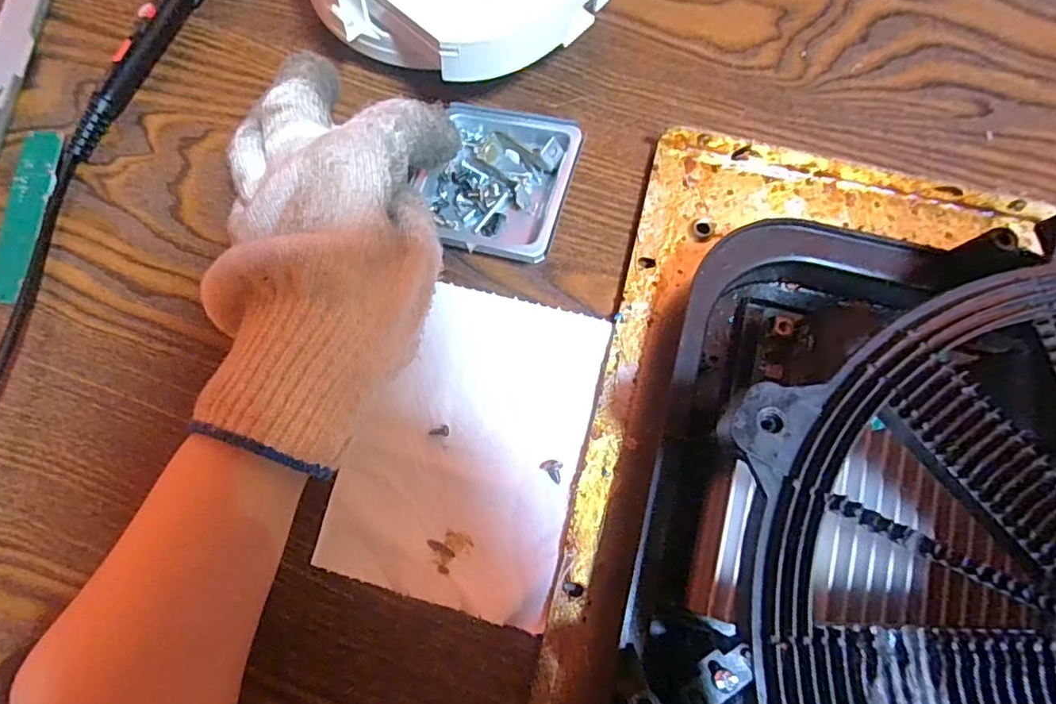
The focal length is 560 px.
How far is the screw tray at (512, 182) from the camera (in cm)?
25.8
